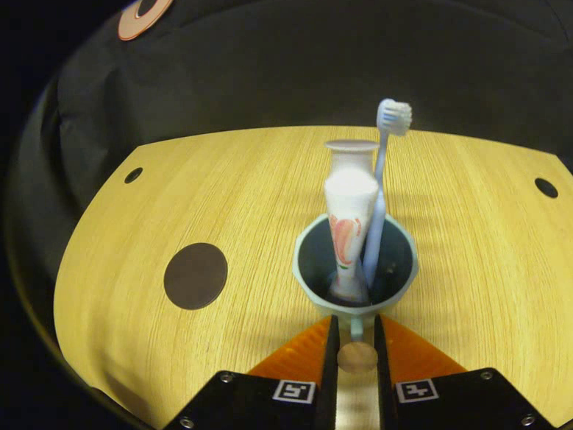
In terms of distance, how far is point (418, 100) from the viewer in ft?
0.923

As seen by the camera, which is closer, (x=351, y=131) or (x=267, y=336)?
(x=267, y=336)

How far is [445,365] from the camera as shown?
0.214 feet

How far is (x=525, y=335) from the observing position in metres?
0.107

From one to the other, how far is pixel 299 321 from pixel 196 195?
0.250 m

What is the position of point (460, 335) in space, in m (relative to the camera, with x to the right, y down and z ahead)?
(0.146, 0.127, 0.141)

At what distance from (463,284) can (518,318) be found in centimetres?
8.2

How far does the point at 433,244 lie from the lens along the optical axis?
0.210 m

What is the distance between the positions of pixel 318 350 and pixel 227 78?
1.463 ft

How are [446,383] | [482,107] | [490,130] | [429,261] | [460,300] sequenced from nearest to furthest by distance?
[446,383] < [460,300] < [429,261] < [482,107] < [490,130]

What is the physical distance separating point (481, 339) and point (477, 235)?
13.6cm

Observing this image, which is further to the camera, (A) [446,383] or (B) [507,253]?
(B) [507,253]

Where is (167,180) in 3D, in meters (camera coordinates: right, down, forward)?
(-0.226, -0.071, 0.391)

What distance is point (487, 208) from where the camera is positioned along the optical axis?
217 mm

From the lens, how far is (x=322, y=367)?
87mm

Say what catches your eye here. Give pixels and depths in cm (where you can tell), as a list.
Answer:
- pale green cup (318, 269)
- light blue toothbrush (376, 223)
- dark round coaster (195, 276): 24.9 cm
- white toothpaste tube (348, 220)
- wooden desktop (498, 257): 17.4 cm

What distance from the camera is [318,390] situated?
66 mm

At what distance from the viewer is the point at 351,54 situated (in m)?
0.252
